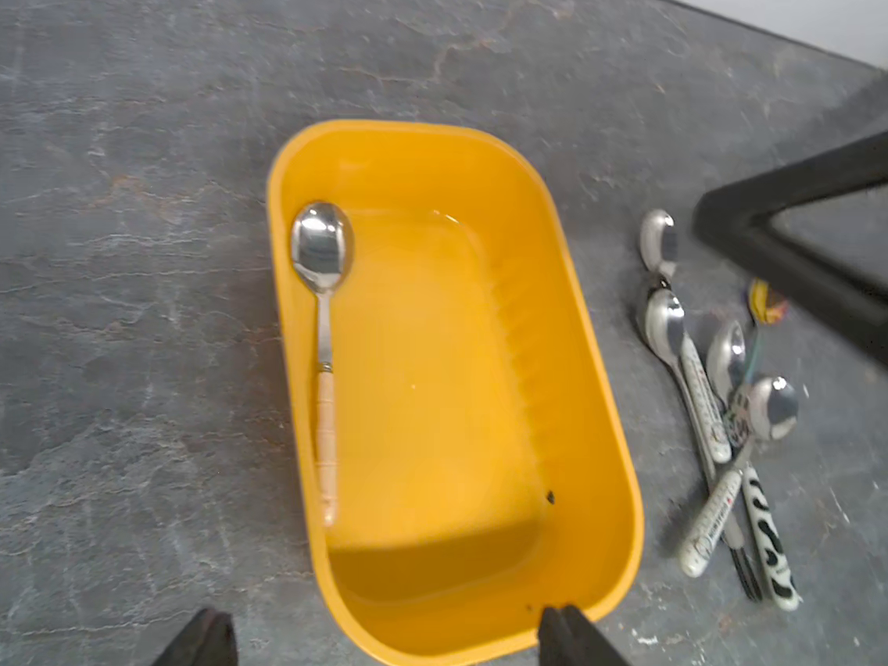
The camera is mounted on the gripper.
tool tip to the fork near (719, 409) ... 38.0 cm
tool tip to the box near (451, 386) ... 22.5 cm
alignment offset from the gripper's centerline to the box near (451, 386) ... right: 4.0 cm, down: 8.2 cm
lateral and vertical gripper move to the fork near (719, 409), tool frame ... right: 24.6 cm, down: 13.4 cm
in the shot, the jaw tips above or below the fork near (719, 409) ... below
